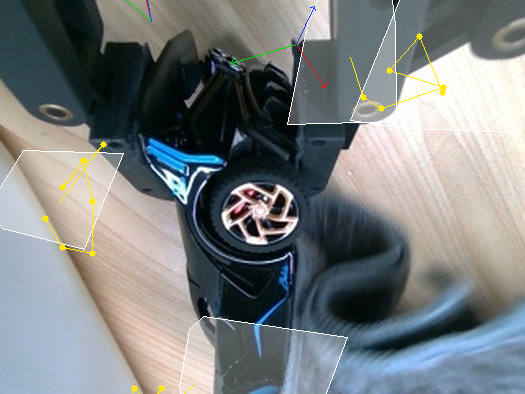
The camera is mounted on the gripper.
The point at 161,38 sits 5 inches from the camera.
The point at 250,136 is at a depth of 3 inches.
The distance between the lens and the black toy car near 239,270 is 3 inches.
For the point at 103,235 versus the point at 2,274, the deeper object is the point at 103,235.
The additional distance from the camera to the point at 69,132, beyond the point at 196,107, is 2 inches.
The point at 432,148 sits 6 inches from the camera.
